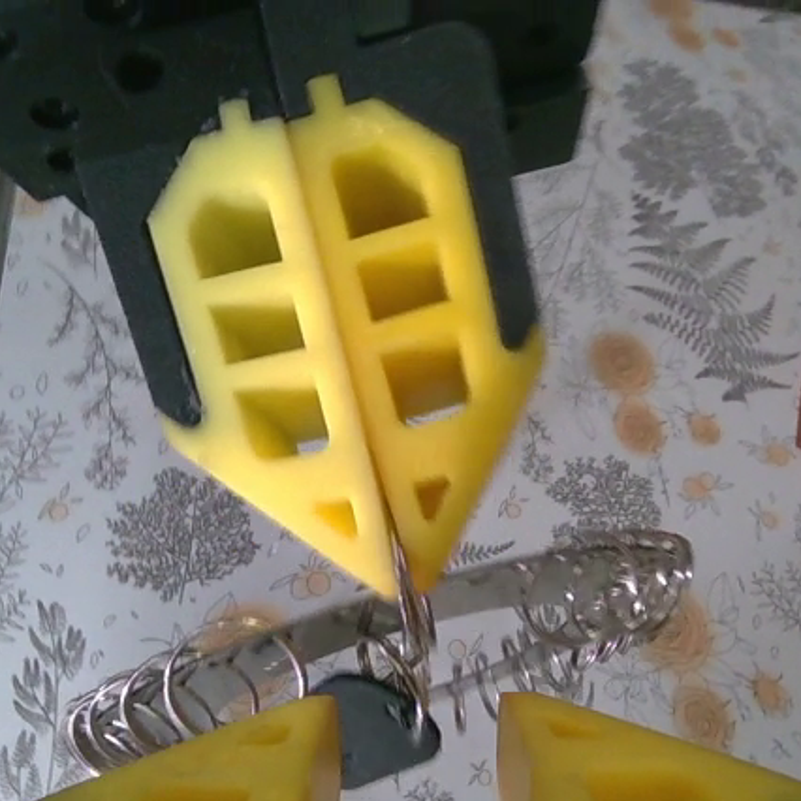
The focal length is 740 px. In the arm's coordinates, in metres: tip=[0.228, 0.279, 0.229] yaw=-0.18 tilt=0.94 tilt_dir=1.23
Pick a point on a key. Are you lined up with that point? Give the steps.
Key: pixel (388, 732)
Where the gripper would land if it went straight down: (378, 753)
Offset right in the image ≈ 0.001 m
Offset up in the image ≈ 0.003 m
Image right, in the arm's axes = (cos(yaw), sin(yaw)) = (cos(-0.18), sin(-0.18)) = (0.984, -0.179)
Image up, in the arm's axes = (-sin(yaw), cos(yaw)) = (0.179, 0.984)
Move = offset right × image right + offset up × image up = 0.001 × (0.984, -0.179) + 0.003 × (0.179, 0.984) = (0.002, 0.003) m
Goal = tip + move = (0.228, 0.279) + (0.002, 0.003) = (0.230, 0.282) m
Length of the move = √(0.002² + 0.003²) = 0.004 m
Lined up (within 0.02 m)? 0.004 < 0.02, so yes
